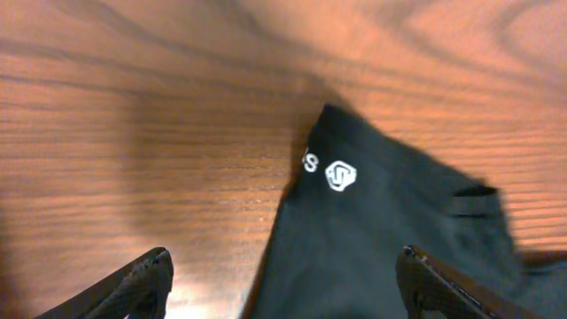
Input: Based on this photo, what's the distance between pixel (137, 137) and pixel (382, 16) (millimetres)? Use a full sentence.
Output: Pixel (382, 16) lies at a distance from pixel (137, 137) of about 170 millimeters.
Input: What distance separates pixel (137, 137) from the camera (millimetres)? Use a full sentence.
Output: Along the camera's viewing axis, pixel (137, 137) is 150 millimeters out.
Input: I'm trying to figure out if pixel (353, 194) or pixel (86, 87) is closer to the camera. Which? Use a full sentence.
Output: Between pixel (353, 194) and pixel (86, 87), the one more in the foreground is pixel (86, 87).
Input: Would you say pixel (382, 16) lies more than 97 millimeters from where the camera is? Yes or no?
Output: yes
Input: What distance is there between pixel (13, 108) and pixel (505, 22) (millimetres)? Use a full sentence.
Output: From pixel (13, 108) to pixel (505, 22) it is 319 millimeters.
